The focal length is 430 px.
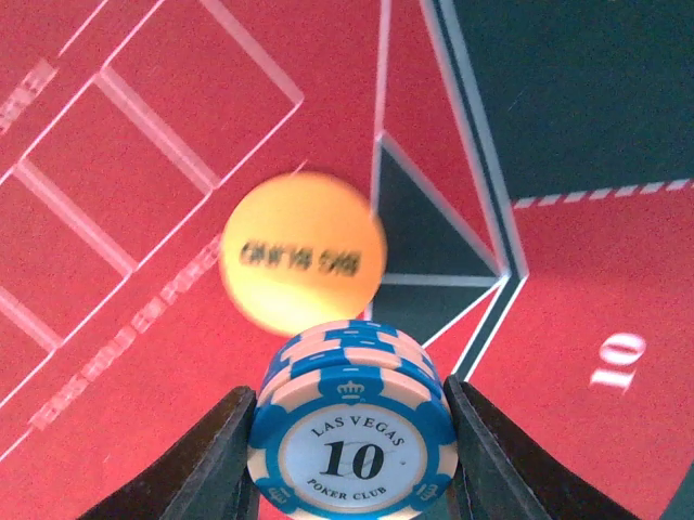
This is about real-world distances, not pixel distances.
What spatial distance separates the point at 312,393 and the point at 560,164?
0.323ft

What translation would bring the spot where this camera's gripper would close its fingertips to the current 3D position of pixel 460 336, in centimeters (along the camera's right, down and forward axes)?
(3.5, -0.9, 3.9)

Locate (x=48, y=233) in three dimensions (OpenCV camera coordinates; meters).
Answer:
(-0.091, -0.009, 0.128)

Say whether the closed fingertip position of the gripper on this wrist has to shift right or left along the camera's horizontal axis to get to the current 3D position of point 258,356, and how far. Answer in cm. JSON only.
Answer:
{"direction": "left", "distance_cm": 2.9}

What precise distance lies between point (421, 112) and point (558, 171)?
0.145ft

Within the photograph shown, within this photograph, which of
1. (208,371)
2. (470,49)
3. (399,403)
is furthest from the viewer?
(208,371)

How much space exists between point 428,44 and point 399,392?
94 mm

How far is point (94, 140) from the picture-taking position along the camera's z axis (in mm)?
122

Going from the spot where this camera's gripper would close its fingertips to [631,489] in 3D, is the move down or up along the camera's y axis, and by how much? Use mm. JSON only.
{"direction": "down", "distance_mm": 47}

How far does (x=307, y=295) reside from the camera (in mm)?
128

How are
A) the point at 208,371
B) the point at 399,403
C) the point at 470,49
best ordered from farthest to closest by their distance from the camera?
1. the point at 208,371
2. the point at 470,49
3. the point at 399,403

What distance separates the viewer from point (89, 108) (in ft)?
0.393

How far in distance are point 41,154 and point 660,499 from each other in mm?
232

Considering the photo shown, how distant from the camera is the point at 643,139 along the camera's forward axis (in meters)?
0.122

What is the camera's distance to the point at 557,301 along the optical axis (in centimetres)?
13.2

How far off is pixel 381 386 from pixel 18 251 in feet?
0.403

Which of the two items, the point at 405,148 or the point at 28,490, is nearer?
the point at 405,148

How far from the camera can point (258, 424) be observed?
7.7cm

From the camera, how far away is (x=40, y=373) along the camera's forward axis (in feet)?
0.452

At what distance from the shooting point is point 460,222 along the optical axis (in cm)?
12.7

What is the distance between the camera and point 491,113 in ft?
0.395

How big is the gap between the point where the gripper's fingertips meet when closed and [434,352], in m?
0.049

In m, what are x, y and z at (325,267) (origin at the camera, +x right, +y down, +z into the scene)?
(-0.007, 0.002, 0.126)

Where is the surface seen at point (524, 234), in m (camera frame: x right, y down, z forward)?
(0.053, -0.008, 0.128)

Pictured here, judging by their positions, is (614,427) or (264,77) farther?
(614,427)

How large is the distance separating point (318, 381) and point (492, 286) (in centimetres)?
7.8

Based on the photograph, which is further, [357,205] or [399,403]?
[357,205]
